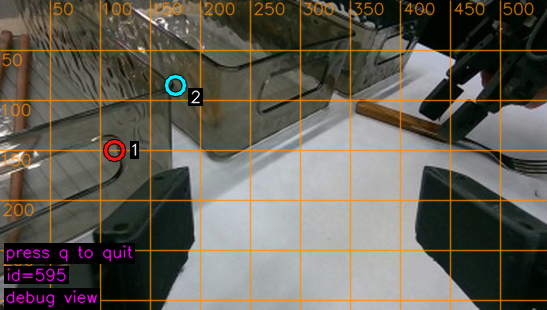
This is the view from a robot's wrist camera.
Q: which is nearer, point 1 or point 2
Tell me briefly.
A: Point 1, I think.
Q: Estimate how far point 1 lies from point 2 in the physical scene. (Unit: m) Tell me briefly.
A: Approximately 0.089 m.
